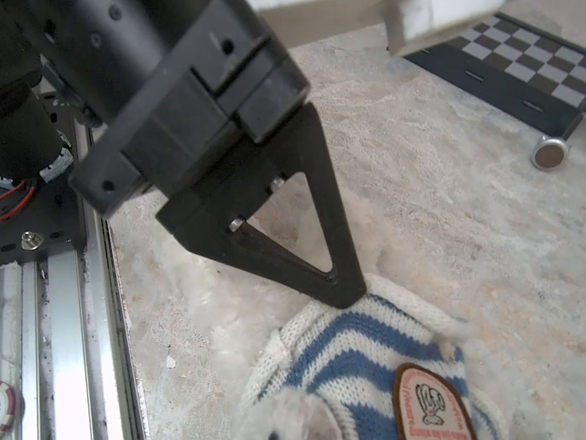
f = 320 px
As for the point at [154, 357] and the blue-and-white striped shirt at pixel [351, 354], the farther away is the point at [154, 357].
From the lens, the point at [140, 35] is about 10.2 cm away.
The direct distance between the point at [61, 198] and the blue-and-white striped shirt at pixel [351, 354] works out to 28.0 cm.
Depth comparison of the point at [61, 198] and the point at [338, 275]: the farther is the point at [61, 198].
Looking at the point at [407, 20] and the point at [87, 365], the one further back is the point at [87, 365].
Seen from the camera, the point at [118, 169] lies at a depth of 8.6 cm.
